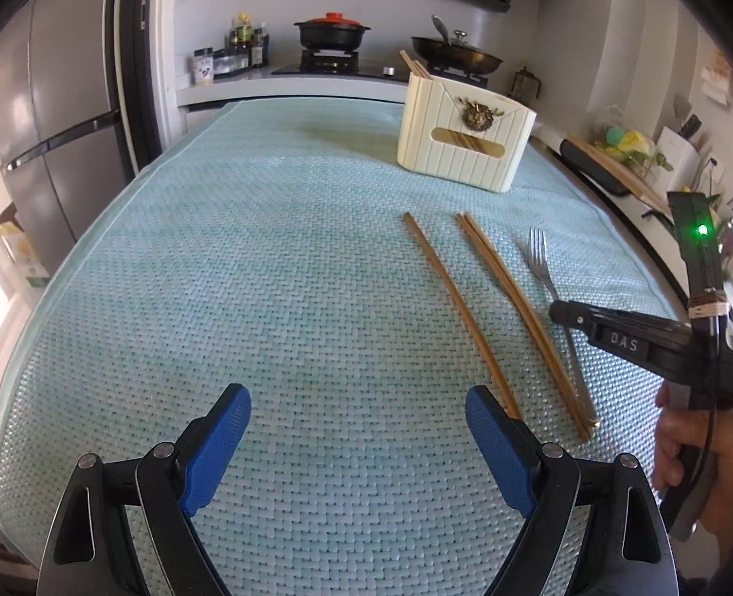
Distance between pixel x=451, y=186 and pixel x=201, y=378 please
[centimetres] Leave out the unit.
34.0

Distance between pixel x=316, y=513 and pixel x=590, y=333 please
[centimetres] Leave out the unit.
19.7

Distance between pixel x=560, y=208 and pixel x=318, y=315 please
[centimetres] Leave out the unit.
40.0

